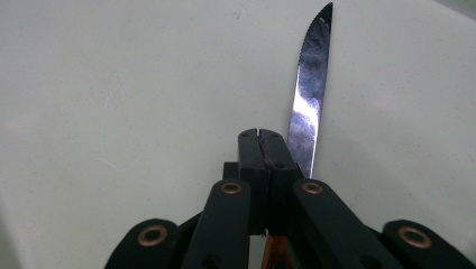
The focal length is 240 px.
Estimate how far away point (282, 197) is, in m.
0.075
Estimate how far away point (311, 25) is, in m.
0.144
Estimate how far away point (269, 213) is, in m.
0.076
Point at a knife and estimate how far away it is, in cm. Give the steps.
Position in the image: (310, 93)
Edge pixels: (296, 87), (323, 91)
Span in pixels = √((323 - 296)² + (91 - 87)²) = 27 px
Real span ≈ 1.4 cm
Distance from the camera = focal length · real span / span in pixels = 240 · 1.4 / 27 = 12.4 cm
